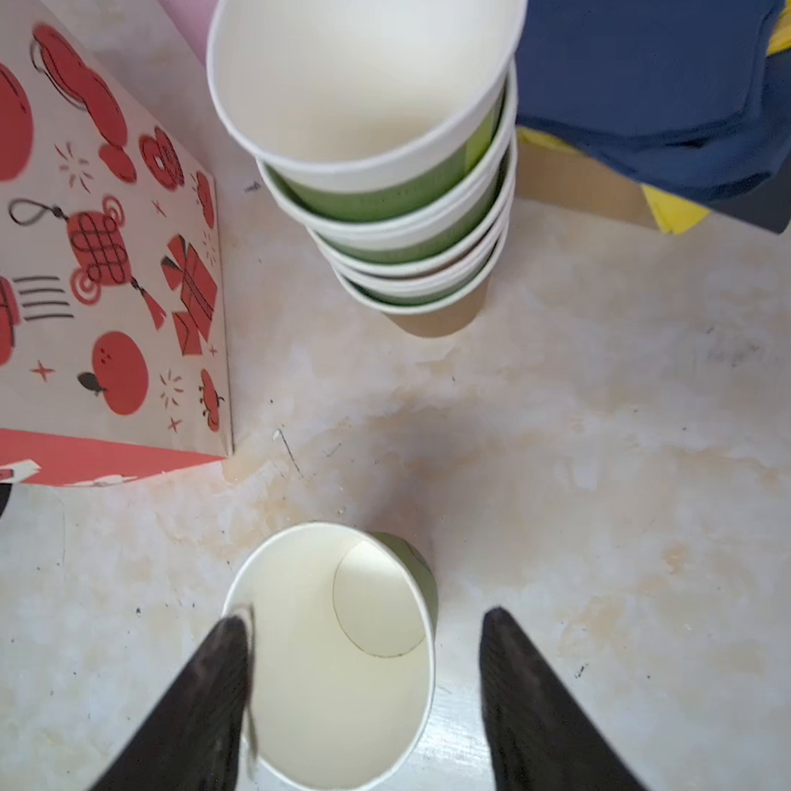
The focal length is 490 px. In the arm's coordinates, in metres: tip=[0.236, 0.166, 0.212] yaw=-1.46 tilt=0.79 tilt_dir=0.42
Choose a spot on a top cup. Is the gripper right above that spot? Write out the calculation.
Top cup: pixel (364, 39)
Where the gripper would land: (462, 550)
Offset right in the picture ≈ -0.005 m
Offset up in the picture ≈ 0.168 m
Picture right, in the arm's axes = (cos(yaw), sin(yaw)) = (cos(-1.46), sin(-1.46)) = (0.111, -0.994)
Picture up, in the arm's axes = (-sin(yaw), cos(yaw)) = (0.994, 0.111)
Move = offset right × picture right + offset up × picture up = -0.005 × (0.111, -0.994) + 0.168 × (0.994, 0.111) = (0.166, 0.024) m
Goal = tip + move = (0.236, 0.166) + (0.166, 0.024) = (0.402, 0.190) m
Distance to move = √(0.166² + 0.024²) = 0.168 m
Lined up (within 0.02 m)? 0.168 ≥ 0.02, so no
